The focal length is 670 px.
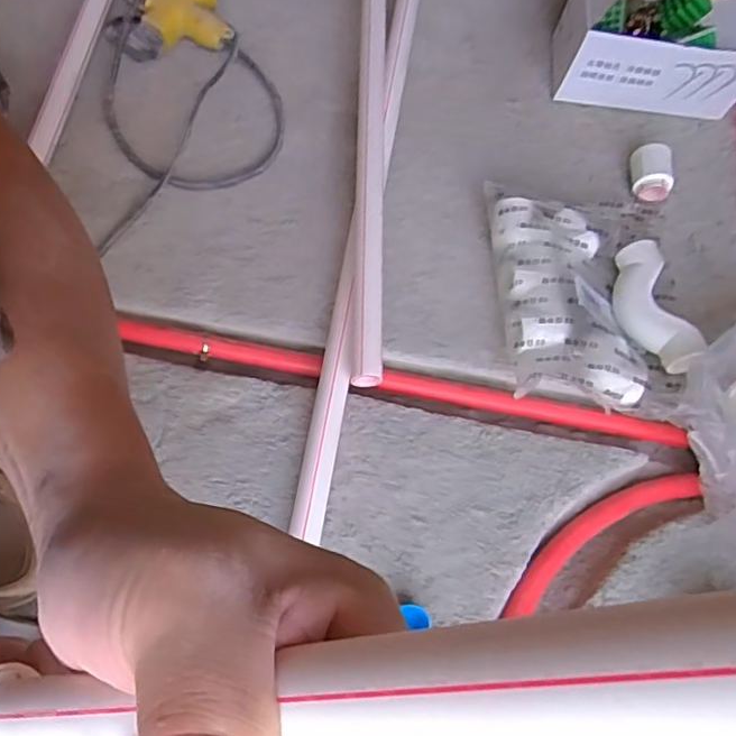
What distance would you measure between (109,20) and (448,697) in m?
0.803

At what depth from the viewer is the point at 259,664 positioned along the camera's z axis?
0.427ft

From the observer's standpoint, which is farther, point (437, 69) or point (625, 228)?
point (437, 69)

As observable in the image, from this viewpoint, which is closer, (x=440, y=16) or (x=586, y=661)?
(x=586, y=661)

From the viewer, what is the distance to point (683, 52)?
704 mm

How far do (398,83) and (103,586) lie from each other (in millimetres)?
745

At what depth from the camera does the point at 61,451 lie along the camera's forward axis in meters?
0.200

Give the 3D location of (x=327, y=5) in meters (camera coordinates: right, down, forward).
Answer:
(-0.050, -0.395, 0.761)

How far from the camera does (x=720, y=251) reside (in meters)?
0.707

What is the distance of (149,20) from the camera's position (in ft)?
2.285

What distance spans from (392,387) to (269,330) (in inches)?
4.80

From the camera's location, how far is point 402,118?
2.513ft

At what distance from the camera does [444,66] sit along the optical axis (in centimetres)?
79.0

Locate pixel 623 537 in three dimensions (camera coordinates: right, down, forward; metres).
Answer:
(0.208, 0.144, 0.589)

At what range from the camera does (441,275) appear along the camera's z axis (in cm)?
66.1

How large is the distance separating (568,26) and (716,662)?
2.632 ft

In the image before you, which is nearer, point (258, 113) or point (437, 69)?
point (258, 113)

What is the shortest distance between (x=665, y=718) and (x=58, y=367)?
0.200 metres

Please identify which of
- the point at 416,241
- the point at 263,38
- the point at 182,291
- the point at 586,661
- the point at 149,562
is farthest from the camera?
the point at 263,38

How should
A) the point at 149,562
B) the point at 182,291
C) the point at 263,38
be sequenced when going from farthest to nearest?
the point at 263,38 > the point at 182,291 > the point at 149,562

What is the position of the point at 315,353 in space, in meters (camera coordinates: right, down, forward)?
(-0.051, -0.012, 0.613)

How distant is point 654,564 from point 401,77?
0.564 metres

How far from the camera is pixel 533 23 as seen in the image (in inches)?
31.47
